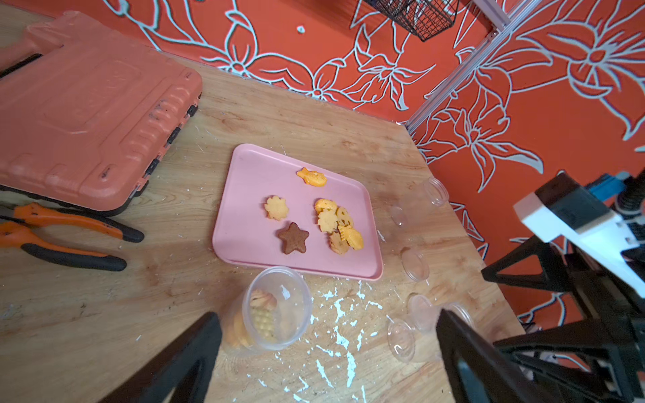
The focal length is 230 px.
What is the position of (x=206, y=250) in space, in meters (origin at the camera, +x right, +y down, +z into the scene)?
(-0.166, 0.071, 0.311)

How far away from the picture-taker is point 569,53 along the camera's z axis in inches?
22.81

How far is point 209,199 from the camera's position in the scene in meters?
0.35

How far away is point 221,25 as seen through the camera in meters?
0.48

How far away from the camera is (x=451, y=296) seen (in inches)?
20.24

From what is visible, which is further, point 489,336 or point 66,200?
point 489,336

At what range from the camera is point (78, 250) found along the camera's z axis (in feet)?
0.81

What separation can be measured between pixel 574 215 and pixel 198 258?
399 mm

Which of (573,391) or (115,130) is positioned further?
(115,130)

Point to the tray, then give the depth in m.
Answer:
(251, 182), 0.402 m

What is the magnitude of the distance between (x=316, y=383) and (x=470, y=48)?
92.3 cm

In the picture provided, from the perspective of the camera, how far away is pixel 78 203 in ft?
0.78

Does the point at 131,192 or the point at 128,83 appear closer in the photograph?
the point at 131,192

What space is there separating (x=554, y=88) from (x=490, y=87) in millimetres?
157

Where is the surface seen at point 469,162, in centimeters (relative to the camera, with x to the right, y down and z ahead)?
(49.3, -10.7, 78.0)

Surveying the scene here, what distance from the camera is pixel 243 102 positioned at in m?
0.50

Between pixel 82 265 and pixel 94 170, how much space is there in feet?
0.31

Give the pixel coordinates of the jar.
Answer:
(275, 310)

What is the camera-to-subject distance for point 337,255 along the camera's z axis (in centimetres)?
41.5
